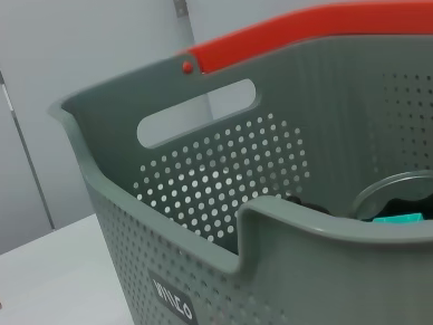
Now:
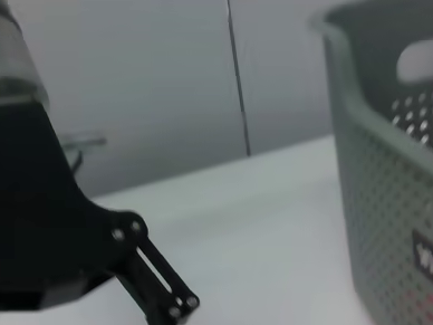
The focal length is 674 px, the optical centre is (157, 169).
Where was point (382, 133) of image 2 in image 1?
[109, 194]
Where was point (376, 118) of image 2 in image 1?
[107, 183]
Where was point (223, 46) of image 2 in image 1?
[10, 135]
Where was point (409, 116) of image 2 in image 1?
[157, 176]
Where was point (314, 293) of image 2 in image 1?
out of view
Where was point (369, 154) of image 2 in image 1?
[111, 213]
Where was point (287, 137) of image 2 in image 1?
[85, 210]
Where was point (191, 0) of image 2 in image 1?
out of view
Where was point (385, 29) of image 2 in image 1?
[120, 107]
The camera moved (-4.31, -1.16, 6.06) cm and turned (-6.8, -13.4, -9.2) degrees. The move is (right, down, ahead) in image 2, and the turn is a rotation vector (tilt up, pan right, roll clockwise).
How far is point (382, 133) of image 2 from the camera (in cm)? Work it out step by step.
Match in image 1: (109, 194)
Lens distortion: small
Without the rotation = (109, 194) rotated by (6.8, 13.4, 9.2) degrees = (270, 118)
Shift in x = 270 - 382 = -112 px
Pixels from centre = 270 - 157 = 113 px
Depth = (focal length * move right - pixels from centre * move ahead) / shift = (674 * (-4.31) - 113 * 6.06) / (-112) = (-2904.94 - 684.78) / (-112) = -3589.72 / (-112) = 32.1 cm
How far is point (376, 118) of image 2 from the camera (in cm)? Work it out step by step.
Match in image 1: (107, 183)
Lens distortion: small
Without the rotation = (107, 183) rotated by (6.8, 13.4, 9.2) degrees = (270, 107)
Shift in x = 270 - 376 = -106 px
Pixels from centre = 270 - 157 = 113 px
Depth = (focal length * move right - pixels from centre * move ahead) / shift = (674 * (-4.31) - 113 * 6.06) / (-106) = (-2904.94 - 684.78) / (-106) = -3589.72 / (-106) = 33.9 cm
